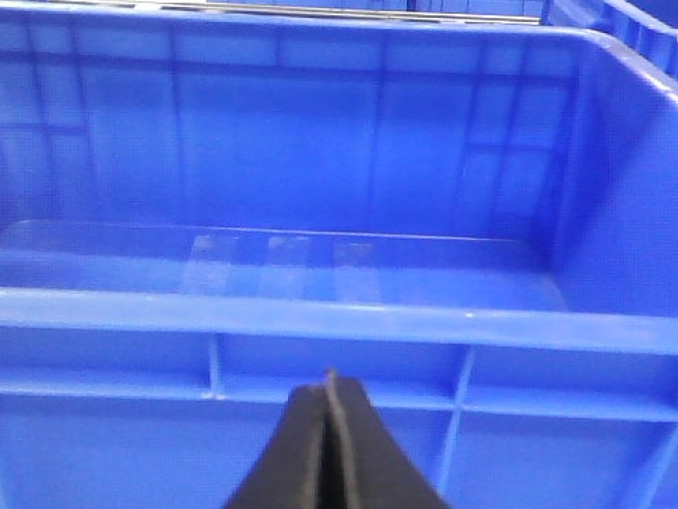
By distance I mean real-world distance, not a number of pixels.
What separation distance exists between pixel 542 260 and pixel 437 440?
30.2 cm

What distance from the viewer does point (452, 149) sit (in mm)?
463

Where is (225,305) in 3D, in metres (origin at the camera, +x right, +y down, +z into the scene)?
(-0.030, 0.013, 0.176)

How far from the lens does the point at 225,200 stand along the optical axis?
1.581 feet

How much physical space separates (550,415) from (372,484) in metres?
0.12

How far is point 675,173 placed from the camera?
0.32 meters

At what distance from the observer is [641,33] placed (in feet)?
1.55

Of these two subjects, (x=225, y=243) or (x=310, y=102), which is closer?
(x=310, y=102)

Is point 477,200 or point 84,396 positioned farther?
point 477,200

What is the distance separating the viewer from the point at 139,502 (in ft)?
0.71

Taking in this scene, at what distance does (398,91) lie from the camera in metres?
0.44

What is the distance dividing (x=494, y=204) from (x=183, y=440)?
337 millimetres

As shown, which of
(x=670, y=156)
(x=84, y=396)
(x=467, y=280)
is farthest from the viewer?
(x=467, y=280)

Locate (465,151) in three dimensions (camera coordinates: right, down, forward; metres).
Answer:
(0.086, -0.071, 0.464)

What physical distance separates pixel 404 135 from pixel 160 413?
307 mm

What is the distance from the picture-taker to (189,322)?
6.73 inches

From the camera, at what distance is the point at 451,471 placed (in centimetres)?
20.8

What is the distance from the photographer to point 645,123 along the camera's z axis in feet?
1.16

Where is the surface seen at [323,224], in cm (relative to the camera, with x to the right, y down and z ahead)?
(-1.2, -2.2, 49.2)

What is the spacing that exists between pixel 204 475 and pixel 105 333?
6.0 centimetres

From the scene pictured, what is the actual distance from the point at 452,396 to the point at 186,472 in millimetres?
85

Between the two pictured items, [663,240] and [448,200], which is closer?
[663,240]

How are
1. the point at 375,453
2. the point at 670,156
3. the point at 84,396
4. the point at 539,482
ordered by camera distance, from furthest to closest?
1. the point at 670,156
2. the point at 539,482
3. the point at 84,396
4. the point at 375,453
